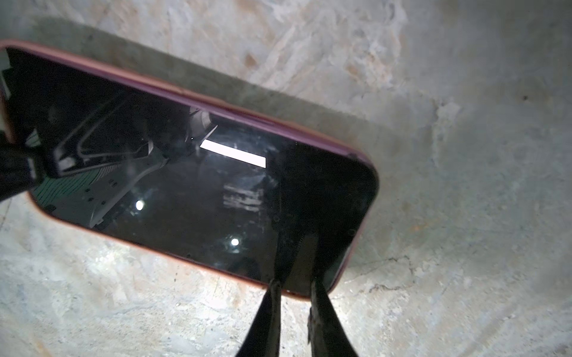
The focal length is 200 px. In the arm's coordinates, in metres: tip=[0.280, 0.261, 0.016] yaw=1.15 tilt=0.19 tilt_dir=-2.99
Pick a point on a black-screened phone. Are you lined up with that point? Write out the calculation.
Black-screened phone: pixel (185, 185)
Spot straight below the gripper: (292, 288)
Error right in the image ≈ -0.044 m
Error up in the image ≈ 0.047 m
Image right, in the arm's axes = (cos(yaw), sin(yaw)) = (cos(1.15), sin(1.15)) = (0.408, 0.913)
Image up, in the arm's axes = (-sin(yaw), cos(yaw)) = (-0.913, 0.408)
Move = error right × image right + error up × image up = -0.044 × (0.408, 0.913) + 0.047 × (-0.913, 0.408) = (-0.061, -0.021) m
Goal = tip + move = (0.280, 0.261) + (-0.061, -0.021) = (0.219, 0.240) m
Distance to move = √((-0.061)² + (-0.021)²) = 0.065 m
Lined up (within 0.02 m)? 0.065 ≥ 0.02, so no
